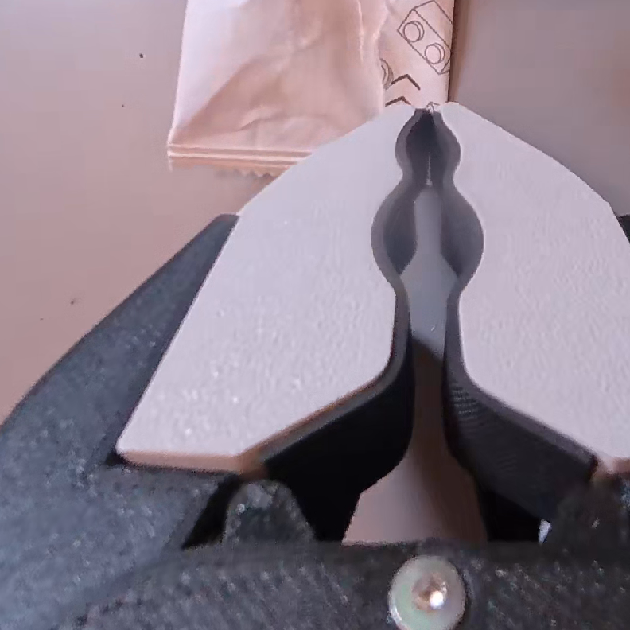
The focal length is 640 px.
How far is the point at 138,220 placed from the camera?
6.33 inches

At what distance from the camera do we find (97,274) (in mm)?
166

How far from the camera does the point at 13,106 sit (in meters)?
0.165

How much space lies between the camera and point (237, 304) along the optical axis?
0.086m

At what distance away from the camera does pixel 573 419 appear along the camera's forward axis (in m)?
0.068

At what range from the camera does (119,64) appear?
15.6 centimetres

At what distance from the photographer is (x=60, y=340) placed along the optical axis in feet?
0.561

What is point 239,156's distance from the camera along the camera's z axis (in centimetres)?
14.8
